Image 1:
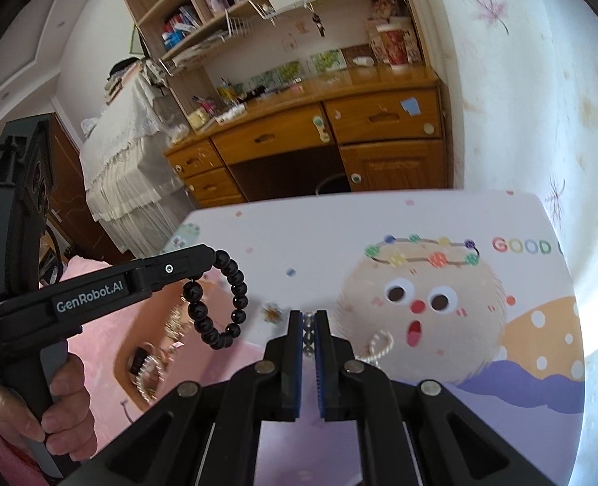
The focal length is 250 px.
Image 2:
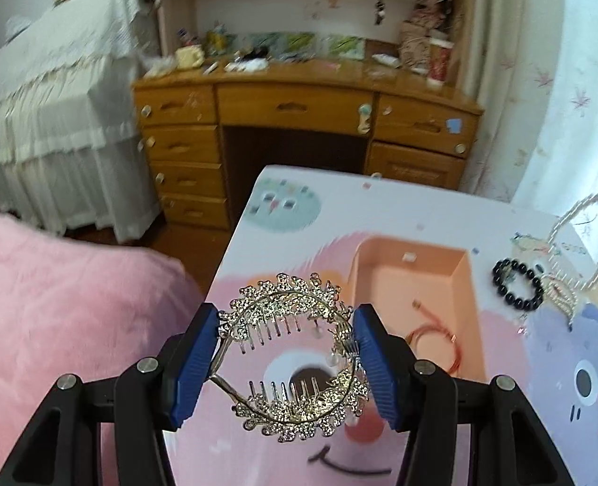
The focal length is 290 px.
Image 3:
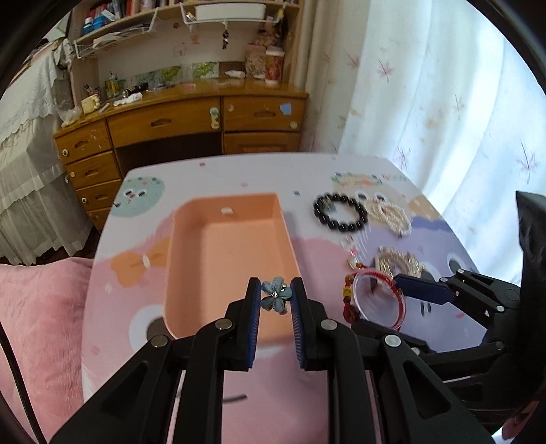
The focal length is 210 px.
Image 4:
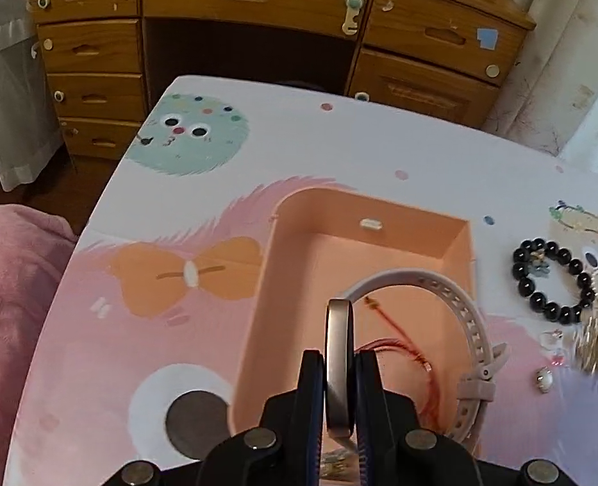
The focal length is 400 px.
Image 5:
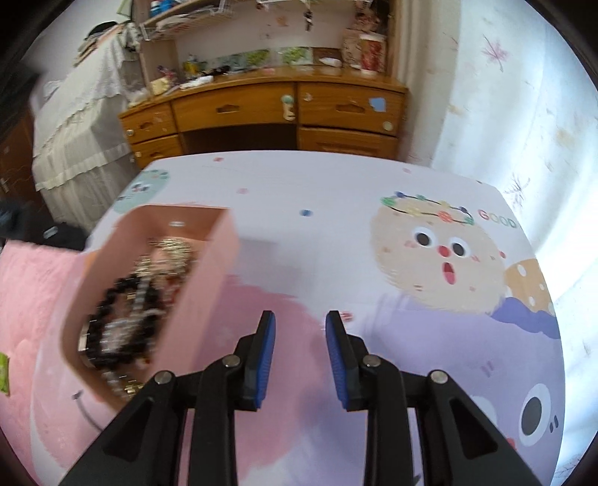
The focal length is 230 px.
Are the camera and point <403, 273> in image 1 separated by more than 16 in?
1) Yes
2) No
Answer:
2)
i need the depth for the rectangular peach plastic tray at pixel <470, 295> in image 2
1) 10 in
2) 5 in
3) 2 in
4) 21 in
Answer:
1)
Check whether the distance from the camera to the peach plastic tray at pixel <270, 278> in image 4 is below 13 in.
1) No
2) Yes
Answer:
2)
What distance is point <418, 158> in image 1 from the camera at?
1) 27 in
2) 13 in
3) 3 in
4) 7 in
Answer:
1)
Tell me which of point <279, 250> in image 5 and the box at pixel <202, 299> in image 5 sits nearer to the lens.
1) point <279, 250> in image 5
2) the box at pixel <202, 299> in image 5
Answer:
2)
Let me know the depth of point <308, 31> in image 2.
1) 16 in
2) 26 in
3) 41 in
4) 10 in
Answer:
3)
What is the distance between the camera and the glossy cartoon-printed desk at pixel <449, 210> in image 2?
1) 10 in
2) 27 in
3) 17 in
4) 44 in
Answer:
3)
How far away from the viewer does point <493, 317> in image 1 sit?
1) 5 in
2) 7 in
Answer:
2)
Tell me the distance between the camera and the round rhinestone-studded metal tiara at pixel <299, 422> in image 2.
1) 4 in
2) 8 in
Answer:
1)
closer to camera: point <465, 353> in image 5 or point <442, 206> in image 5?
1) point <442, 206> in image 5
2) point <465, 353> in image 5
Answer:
2)
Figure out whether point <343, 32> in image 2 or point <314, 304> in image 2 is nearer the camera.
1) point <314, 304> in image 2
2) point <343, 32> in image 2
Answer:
1)
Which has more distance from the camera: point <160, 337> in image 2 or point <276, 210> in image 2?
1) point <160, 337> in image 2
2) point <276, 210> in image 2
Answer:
1)
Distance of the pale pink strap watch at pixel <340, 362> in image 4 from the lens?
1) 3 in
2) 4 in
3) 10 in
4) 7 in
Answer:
2)
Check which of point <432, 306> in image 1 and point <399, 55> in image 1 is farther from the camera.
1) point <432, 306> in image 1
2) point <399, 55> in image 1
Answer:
2)
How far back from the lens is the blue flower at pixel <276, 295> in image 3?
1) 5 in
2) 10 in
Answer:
1)
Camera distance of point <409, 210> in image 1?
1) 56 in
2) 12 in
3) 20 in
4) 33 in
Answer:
2)
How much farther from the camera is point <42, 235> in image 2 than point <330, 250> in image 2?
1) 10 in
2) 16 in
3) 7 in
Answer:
3)
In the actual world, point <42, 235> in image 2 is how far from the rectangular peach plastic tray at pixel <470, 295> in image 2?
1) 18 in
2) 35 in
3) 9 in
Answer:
2)
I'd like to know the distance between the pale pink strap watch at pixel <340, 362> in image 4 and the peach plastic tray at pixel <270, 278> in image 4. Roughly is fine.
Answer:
5 in.
